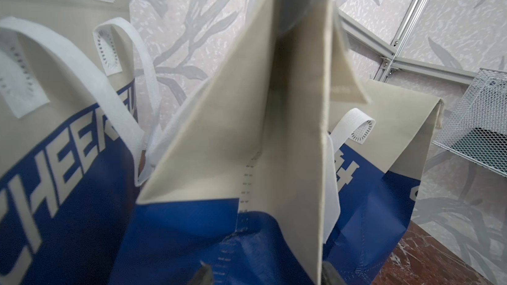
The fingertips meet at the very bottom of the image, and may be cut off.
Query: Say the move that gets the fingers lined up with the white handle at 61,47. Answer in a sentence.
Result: The lateral and vertical move bringing the gripper in line with the white handle at 61,47 is 9.7 centimeters left and 8.7 centimeters up.
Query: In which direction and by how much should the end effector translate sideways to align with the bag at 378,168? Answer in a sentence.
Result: The lateral offset of the bag at 378,168 from the gripper fingertips is 11.7 centimeters right.
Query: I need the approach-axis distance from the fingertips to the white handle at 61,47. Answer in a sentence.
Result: The axial distance from the jaws to the white handle at 61,47 is 4.7 centimeters.
